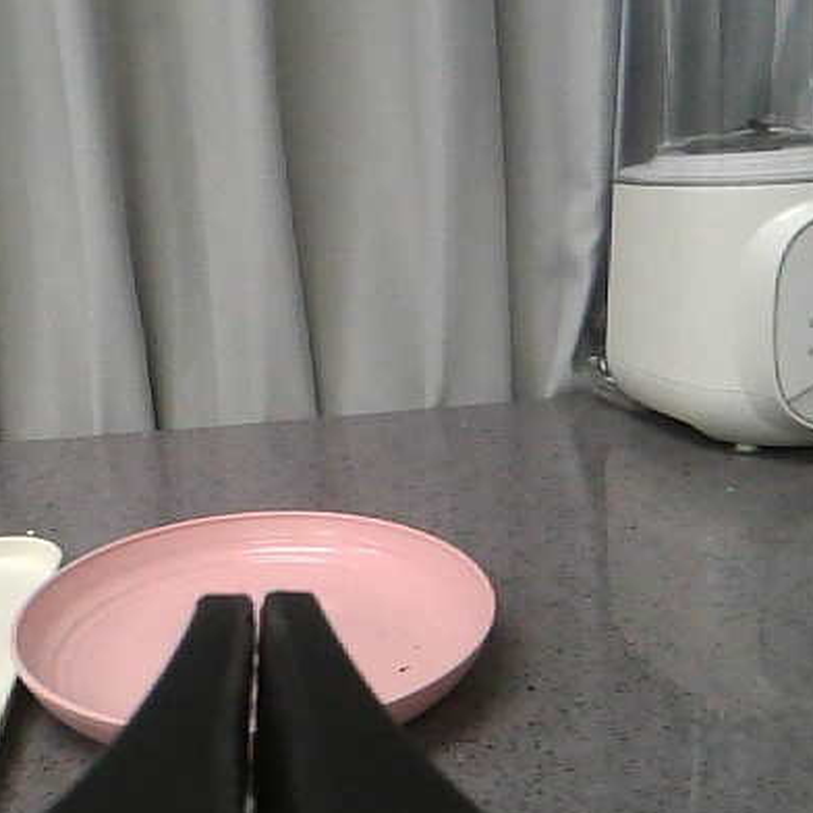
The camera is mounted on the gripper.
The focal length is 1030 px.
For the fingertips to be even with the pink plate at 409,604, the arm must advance 11.4 inches.
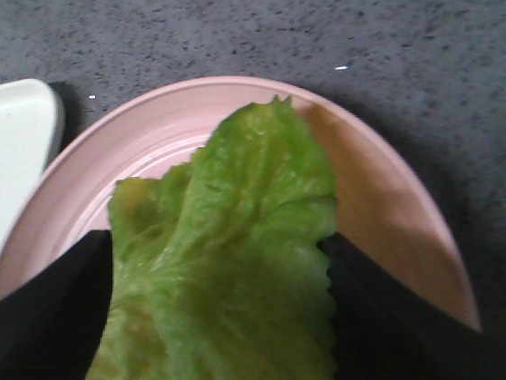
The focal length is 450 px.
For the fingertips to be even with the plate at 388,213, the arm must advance 1.1 inches.
